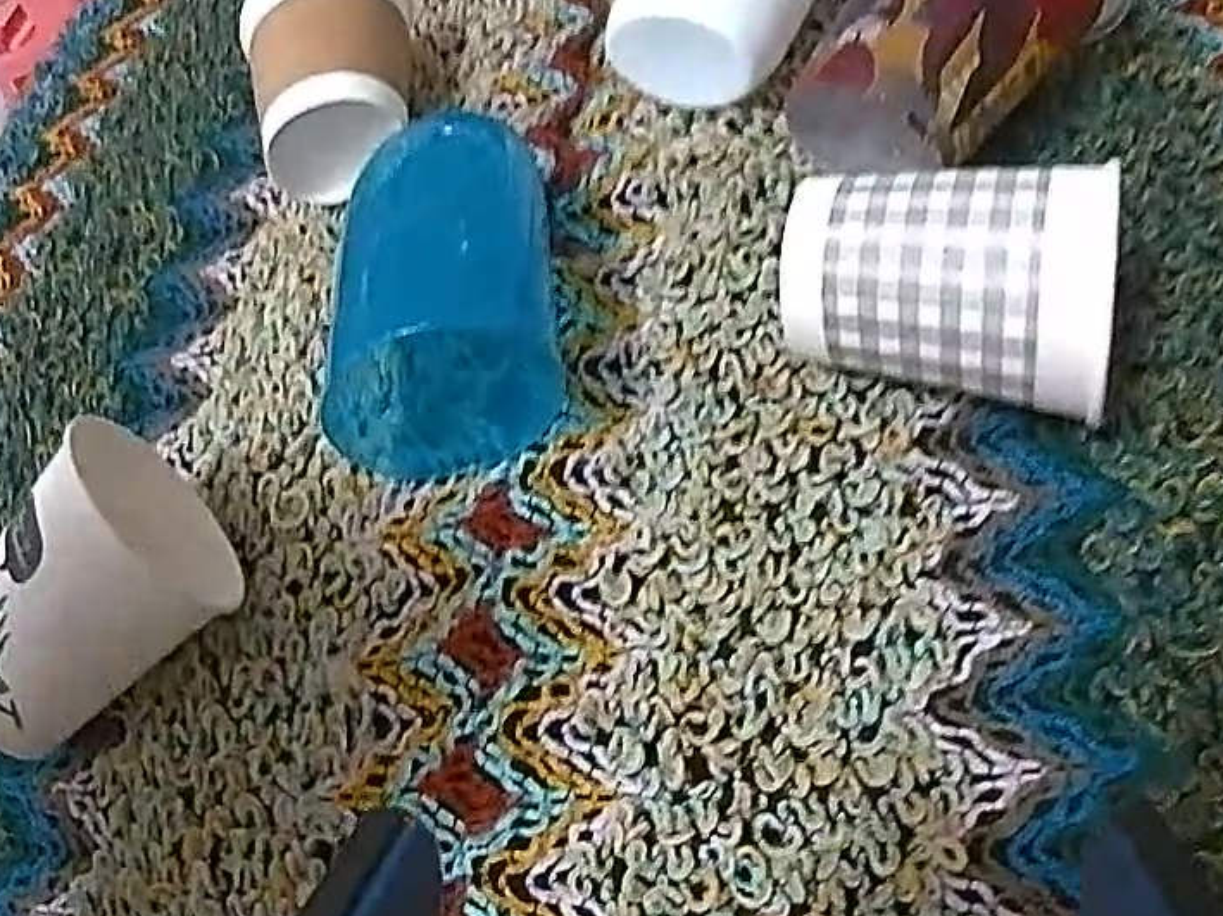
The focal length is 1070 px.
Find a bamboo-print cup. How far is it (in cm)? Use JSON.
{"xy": [87, 592], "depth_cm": 22.9}
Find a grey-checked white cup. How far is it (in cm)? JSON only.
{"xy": [958, 290], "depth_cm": 24.3}
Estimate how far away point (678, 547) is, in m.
0.28
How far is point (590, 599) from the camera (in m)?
0.28
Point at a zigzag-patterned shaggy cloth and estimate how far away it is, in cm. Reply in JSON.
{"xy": [837, 704], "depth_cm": 25.5}
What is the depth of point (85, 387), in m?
0.33
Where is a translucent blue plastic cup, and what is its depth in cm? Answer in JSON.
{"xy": [444, 299], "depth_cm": 24.8}
